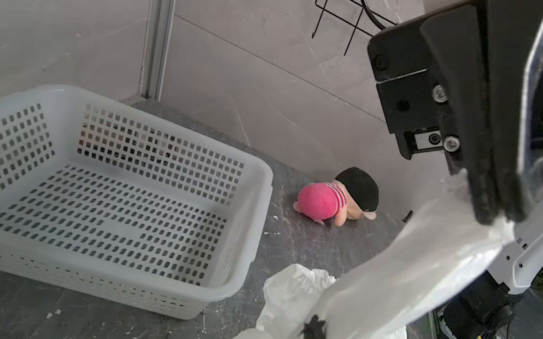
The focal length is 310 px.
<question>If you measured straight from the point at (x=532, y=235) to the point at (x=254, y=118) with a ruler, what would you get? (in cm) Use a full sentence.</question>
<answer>From the point at (x=532, y=235) to the point at (x=254, y=118) it is 62.5cm.</answer>
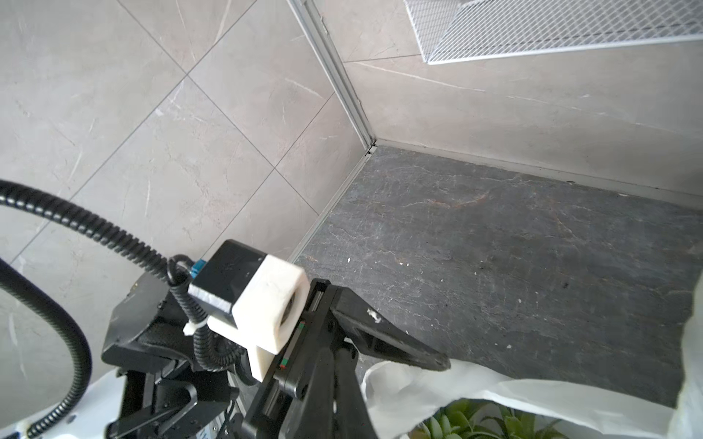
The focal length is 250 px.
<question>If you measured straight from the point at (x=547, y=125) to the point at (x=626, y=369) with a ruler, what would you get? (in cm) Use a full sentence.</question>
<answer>From the point at (x=547, y=125) to the point at (x=626, y=369) it is 34.2cm.</answer>
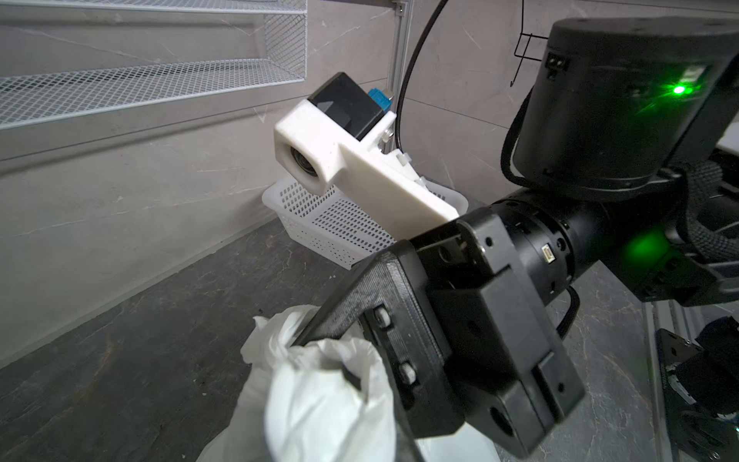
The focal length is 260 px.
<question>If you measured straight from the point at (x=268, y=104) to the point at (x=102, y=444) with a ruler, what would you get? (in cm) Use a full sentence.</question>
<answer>From the point at (x=268, y=104) to the point at (x=102, y=444) it is 52.0cm.</answer>
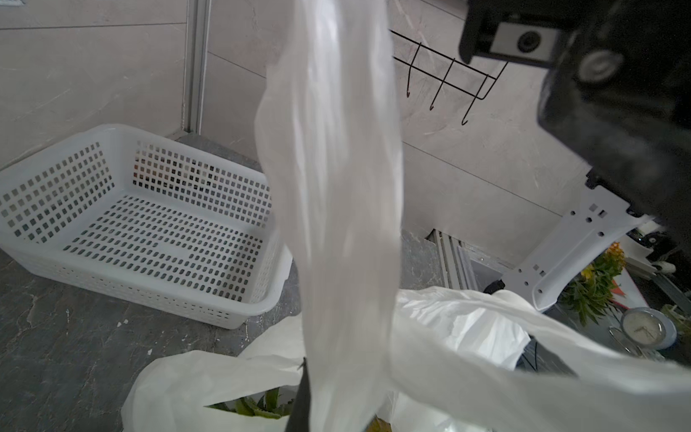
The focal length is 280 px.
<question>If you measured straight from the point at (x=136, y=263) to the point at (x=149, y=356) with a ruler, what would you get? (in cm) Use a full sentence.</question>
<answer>From the point at (x=136, y=263) to the point at (x=149, y=356) it is 13.7cm.</answer>
